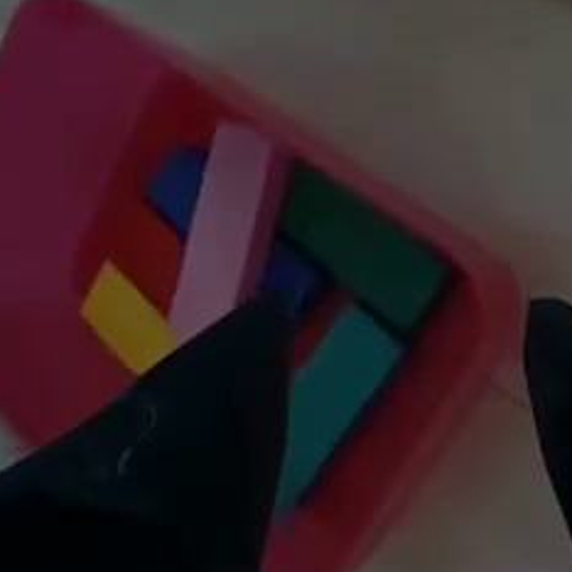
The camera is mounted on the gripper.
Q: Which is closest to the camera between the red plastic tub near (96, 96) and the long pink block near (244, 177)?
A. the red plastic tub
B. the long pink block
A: B.
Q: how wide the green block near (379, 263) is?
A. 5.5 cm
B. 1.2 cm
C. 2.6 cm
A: C.
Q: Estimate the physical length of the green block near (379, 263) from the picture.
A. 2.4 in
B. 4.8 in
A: A.
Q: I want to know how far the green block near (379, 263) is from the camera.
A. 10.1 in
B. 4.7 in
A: A.
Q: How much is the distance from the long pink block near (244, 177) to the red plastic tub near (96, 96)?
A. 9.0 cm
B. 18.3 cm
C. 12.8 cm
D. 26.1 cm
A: A.
